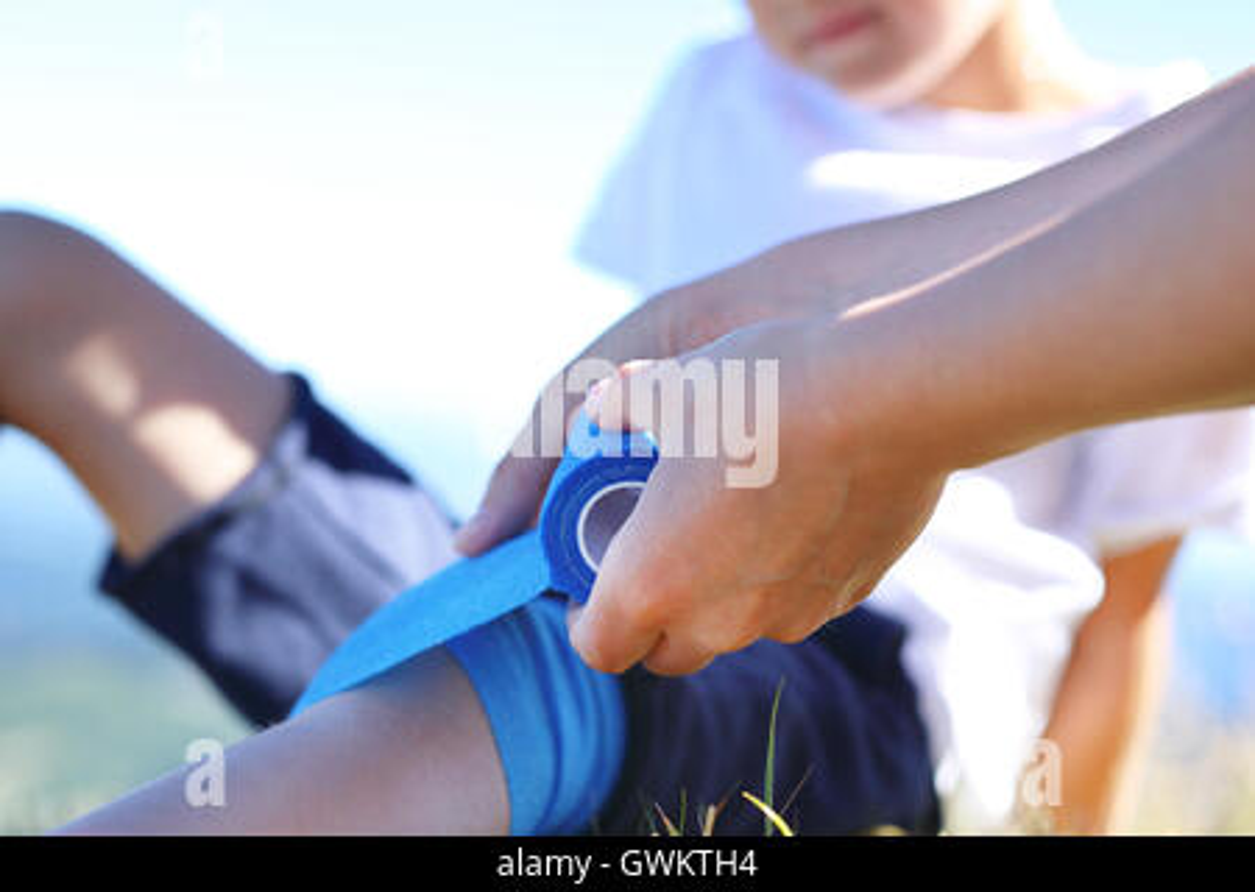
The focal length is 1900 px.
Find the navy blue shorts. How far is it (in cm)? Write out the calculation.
Position in the image: (394, 536)
Edges: (110, 561), (930, 779)
Size in pixels = √((930 − 110)² + (779 − 561)²) = 848 px
True size ≈ 37.8 cm
Depth = focal length × true size / size in pixels = 1900 × 37.8 / 848 = 84.7 cm
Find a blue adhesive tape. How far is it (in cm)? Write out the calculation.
Position in the image: (506, 567)
Edges: (294, 712), (656, 452)
Size in pixels = √((656 − 294)² + (712 − 452)²) = 446 px
True size ≈ 16.2 cm
Depth = focal length × true size / size in pixels = 1900 × 16.2 / 446 = 69.0 cm
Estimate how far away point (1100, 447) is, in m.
0.943
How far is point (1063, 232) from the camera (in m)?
0.569
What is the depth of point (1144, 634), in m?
1.030
